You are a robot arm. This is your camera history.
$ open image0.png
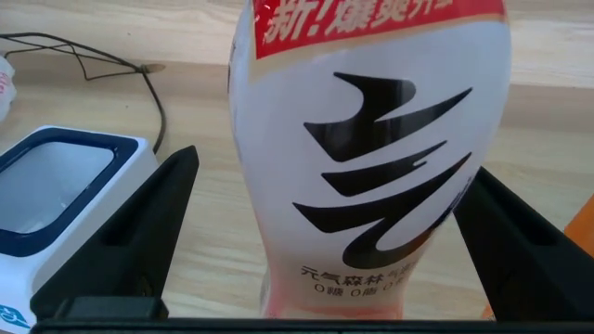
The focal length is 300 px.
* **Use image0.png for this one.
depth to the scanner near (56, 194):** 173 mm
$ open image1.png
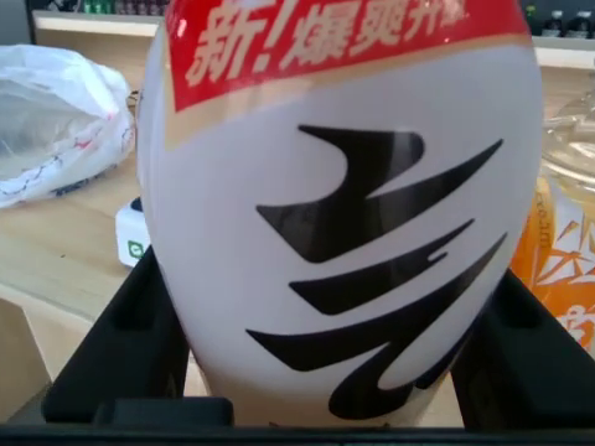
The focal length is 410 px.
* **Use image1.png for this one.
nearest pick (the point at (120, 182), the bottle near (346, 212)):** The bottle near (346, 212)
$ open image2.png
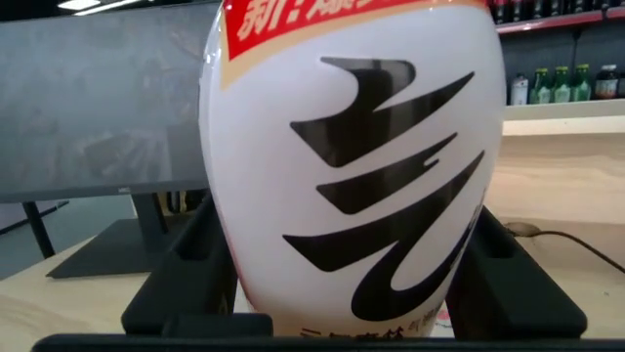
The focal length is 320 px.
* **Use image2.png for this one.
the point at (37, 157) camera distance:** 502 mm
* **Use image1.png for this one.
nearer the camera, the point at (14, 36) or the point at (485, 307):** The point at (485, 307)
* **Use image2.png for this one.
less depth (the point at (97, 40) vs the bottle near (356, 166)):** The bottle near (356, 166)
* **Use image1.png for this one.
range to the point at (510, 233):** 71 mm
